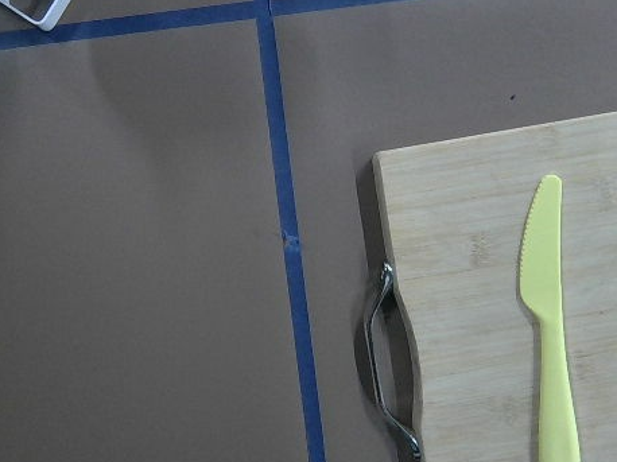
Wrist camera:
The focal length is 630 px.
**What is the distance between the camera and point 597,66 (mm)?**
371

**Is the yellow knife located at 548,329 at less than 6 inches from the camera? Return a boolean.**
False

